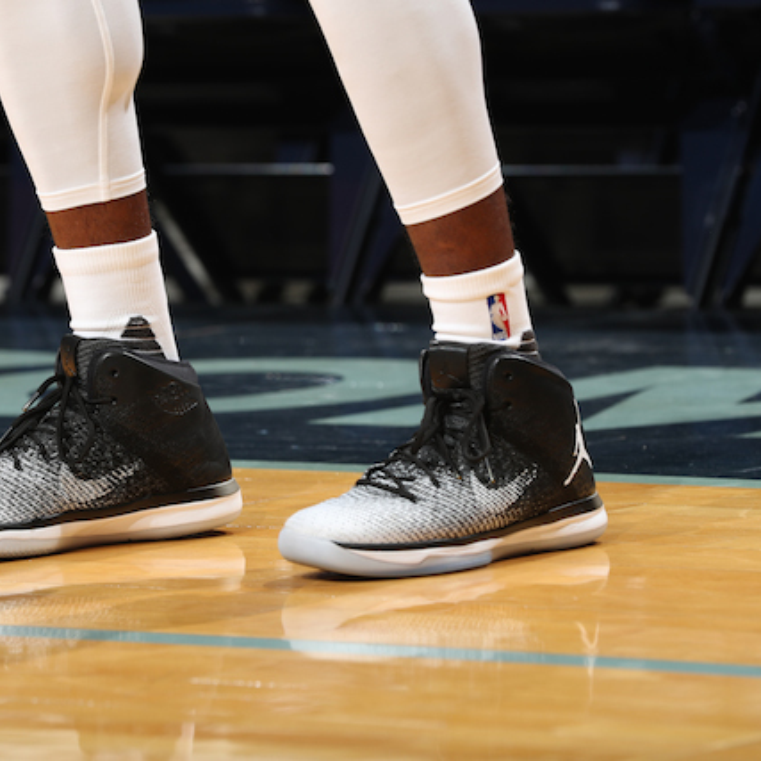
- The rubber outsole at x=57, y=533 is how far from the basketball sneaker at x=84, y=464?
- 0.07 m.
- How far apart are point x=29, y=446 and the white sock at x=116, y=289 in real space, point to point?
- 0.15 m.
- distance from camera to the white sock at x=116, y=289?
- 2.12 m.
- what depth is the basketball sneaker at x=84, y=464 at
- 2.10 m.
